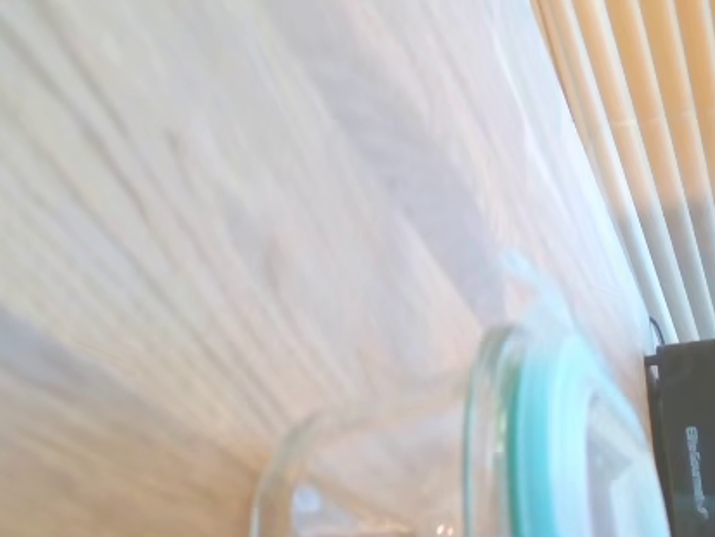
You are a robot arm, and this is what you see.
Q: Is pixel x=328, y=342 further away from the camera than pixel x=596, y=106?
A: No.
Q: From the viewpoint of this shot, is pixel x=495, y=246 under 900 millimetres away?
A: Yes.
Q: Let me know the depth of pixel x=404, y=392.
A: 284 millimetres.
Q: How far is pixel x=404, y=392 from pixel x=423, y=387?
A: 18 millimetres.
